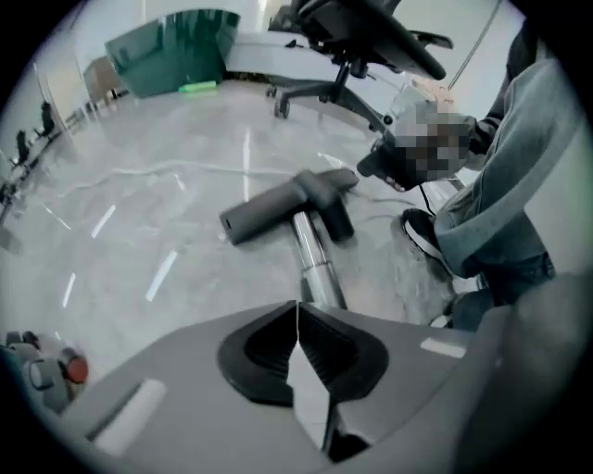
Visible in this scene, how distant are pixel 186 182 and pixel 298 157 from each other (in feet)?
0.816

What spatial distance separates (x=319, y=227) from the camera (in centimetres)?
22.8

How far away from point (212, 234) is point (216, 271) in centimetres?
5.4

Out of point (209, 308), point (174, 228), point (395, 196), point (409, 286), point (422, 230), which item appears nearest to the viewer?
point (209, 308)

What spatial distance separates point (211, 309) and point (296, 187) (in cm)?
19.9

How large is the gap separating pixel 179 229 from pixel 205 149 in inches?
8.27

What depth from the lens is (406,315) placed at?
0.192 meters

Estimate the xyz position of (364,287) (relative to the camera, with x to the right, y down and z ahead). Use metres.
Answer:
(0.110, 0.082, 0.198)

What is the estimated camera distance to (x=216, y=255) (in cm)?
17.1

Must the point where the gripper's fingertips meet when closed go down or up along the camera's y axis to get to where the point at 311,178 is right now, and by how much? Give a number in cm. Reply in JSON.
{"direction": "up", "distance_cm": 14.0}

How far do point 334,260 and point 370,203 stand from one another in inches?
7.19

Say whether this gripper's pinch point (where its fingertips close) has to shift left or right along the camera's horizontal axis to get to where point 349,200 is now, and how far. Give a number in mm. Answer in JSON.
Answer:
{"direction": "right", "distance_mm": 109}

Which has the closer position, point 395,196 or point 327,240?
point 327,240

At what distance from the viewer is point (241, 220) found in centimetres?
17.2

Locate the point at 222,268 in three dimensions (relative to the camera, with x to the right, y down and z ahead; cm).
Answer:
(-9.3, 4.3, 16.7)

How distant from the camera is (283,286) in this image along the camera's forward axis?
17.5 cm

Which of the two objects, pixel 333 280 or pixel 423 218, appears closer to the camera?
pixel 333 280

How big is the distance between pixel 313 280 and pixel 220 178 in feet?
0.779

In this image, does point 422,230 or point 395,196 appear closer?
point 422,230

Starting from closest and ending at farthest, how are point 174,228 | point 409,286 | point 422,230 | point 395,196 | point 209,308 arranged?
point 209,308, point 174,228, point 409,286, point 422,230, point 395,196

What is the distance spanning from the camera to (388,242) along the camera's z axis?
255 mm

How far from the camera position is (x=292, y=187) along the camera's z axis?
7.82 inches

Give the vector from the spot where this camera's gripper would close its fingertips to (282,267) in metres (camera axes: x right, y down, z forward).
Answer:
(-0.025, -0.010, 0.077)

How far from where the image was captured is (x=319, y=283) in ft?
0.529

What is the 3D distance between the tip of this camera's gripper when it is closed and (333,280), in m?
0.066

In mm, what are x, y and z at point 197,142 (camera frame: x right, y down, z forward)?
(-240, -232, 267)

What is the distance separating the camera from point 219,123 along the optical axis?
324mm
